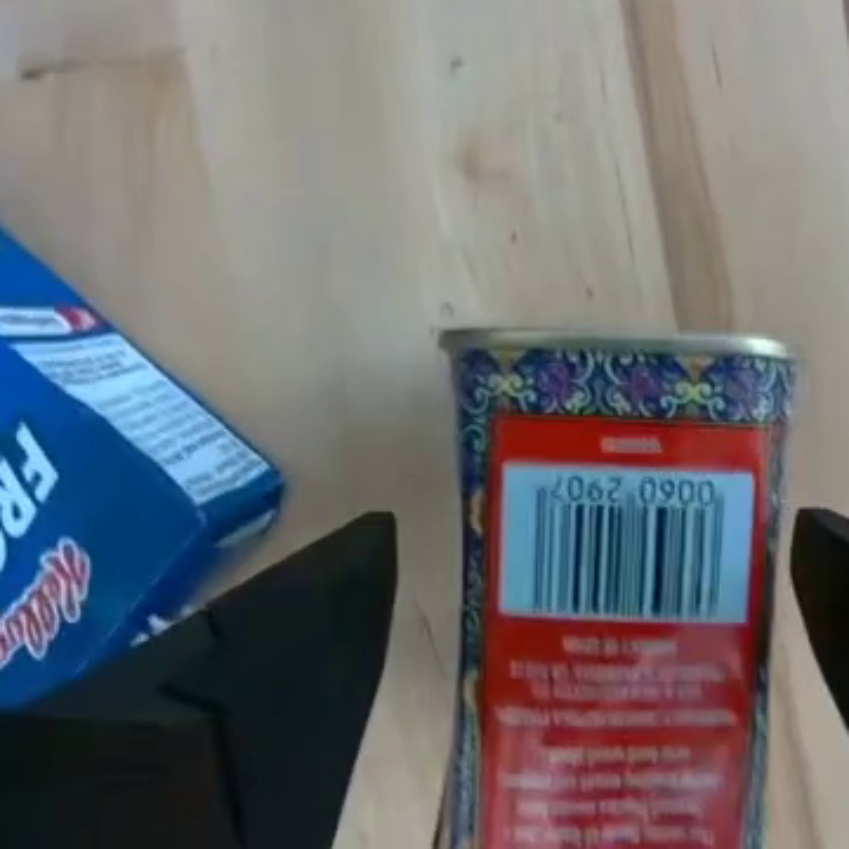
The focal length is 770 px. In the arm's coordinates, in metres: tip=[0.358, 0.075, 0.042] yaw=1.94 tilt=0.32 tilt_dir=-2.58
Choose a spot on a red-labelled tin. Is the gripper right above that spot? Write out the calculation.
Red-labelled tin: pixel (614, 567)
Spot straight below the gripper: (613, 549)
Gap right in the image ≈ -0.001 m
Gap up in the image ≈ 0.001 m
Image right, in the arm's axes = (cos(yaw), sin(yaw)) = (cos(1.94), sin(1.94)) = (-0.361, 0.933)
Image up, in the arm's axes = (-sin(yaw), cos(yaw)) = (-0.933, -0.361)
Move = gap right · image right + gap up · image up = -0.001 · (-0.361, 0.933) + 0.001 · (-0.933, -0.361) = (-0.001, -0.001) m
New position = tip + move = (0.358, 0.075) + (-0.001, -0.001) = (0.357, 0.074) m
Distance to move = √((-0.001)² + (-0.001)²) = 0.001 m
Lined up (within 0.02 m)? 0.001 < 0.02, so yes
